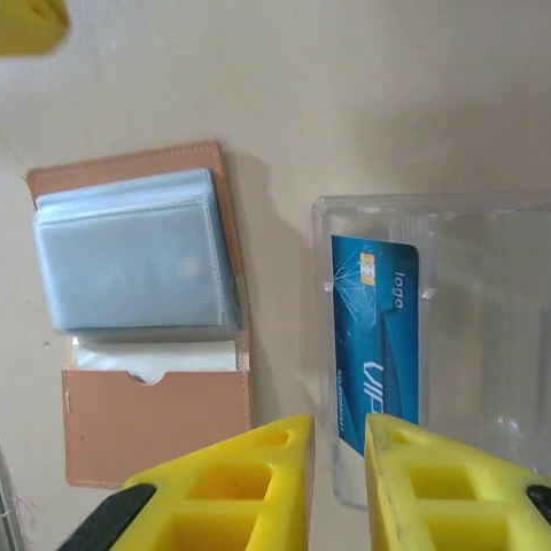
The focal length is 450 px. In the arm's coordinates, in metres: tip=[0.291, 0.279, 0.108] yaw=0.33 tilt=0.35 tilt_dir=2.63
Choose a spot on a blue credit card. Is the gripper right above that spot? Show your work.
Blue credit card: pixel (377, 333)
Going straight down, the gripper lands at: (382, 341)
Gap right in the picture: about -0.003 m
Gap up in the picture: about 0.002 m
Picture right, in the arm's axes = (cos(yaw), sin(yaw)) = (cos(0.33), sin(0.33)) = (0.946, 0.324)
Picture up, in the arm's axes = (-sin(yaw), cos(yaw)) = (-0.324, 0.946)
Move = gap right * picture right + gap up * picture up = -0.003 * (0.946, 0.324) + 0.002 * (-0.324, 0.946) = (-0.003, 0.001) m
Goal = tip + move = (0.291, 0.279) + (-0.003, 0.001) = (0.288, 0.280) m
Length of the move = sqrt((-0.003)^2 + 0.001^2) = 0.003 m
Lined up (within 0.02 m)? 0.003 < 0.02, so yes
